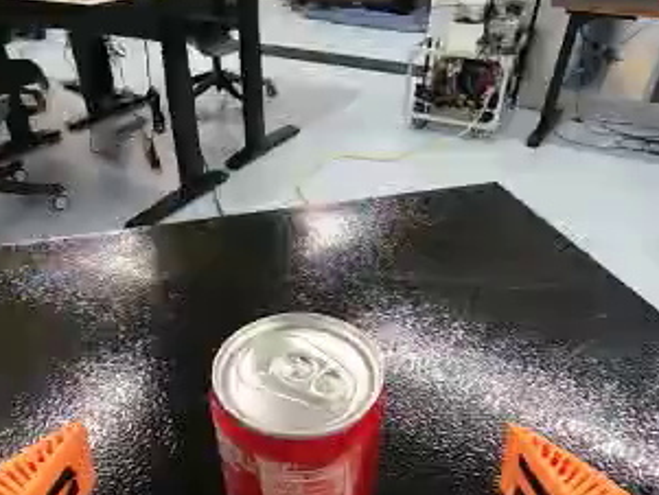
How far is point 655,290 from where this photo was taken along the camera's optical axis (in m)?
1.807

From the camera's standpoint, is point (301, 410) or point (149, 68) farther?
point (149, 68)

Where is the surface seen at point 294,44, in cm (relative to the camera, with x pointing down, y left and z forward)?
(-166.6, 30.7, 467.2)

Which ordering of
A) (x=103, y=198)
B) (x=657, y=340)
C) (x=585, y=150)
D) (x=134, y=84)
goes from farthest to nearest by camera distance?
(x=134, y=84) → (x=585, y=150) → (x=103, y=198) → (x=657, y=340)

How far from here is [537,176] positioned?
2.562 metres

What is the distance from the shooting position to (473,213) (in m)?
0.472

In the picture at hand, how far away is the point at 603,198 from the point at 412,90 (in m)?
1.200

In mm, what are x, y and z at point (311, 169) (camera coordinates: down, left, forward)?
(-356, 88, 2566)

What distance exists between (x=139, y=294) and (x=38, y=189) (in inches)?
81.76

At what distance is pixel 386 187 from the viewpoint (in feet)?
7.945

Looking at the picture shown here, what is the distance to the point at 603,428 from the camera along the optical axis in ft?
0.905

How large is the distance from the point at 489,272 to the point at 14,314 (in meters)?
0.341

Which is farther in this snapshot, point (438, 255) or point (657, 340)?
point (438, 255)

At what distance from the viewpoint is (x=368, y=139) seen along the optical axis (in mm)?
2925

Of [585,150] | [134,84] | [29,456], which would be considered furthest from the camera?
[134,84]

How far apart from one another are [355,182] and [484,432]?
7.275 ft

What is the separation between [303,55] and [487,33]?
1886 millimetres

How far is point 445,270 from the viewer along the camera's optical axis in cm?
40.0

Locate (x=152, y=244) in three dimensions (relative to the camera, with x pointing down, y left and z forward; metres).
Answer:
(-0.002, 0.145, 0.425)

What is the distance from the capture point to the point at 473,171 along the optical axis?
2595 millimetres

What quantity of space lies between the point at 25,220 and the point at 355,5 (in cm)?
458.2

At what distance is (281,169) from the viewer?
255.6 centimetres

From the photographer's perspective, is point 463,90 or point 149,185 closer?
point 149,185
